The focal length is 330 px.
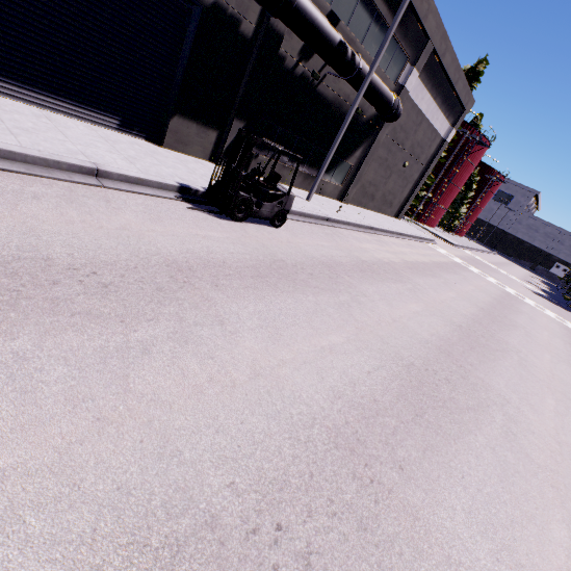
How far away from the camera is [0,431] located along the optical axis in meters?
2.37

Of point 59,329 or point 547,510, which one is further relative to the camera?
point 547,510

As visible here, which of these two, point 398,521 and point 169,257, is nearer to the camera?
point 398,521

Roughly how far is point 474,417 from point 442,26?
866 inches

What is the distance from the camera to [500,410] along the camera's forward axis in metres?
6.48

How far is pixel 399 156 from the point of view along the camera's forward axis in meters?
25.1

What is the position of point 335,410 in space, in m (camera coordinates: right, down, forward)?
(0.64, 1.61, 4.27)

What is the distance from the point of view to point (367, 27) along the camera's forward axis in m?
15.7

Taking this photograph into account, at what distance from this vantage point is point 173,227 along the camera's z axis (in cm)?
699

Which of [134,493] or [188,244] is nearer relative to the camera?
[134,493]

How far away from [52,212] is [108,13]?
24.4ft

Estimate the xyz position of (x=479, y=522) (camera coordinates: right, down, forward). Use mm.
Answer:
(2170, 2655, 3729)

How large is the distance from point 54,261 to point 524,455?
25.0 ft

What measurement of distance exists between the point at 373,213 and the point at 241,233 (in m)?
19.7

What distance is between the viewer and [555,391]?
903 cm

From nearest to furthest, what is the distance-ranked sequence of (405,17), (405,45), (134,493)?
(134,493) < (405,17) < (405,45)

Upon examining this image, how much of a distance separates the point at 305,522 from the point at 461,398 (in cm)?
451

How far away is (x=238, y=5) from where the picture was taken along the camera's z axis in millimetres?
11100

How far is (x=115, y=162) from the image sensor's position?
26.6 feet

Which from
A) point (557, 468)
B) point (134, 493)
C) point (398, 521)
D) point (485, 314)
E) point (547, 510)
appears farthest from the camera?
point (485, 314)

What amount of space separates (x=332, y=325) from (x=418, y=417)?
2150 millimetres

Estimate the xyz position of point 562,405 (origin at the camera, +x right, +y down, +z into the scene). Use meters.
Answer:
(6.83, 2.97, 8.32)

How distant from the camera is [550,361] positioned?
11.7 meters
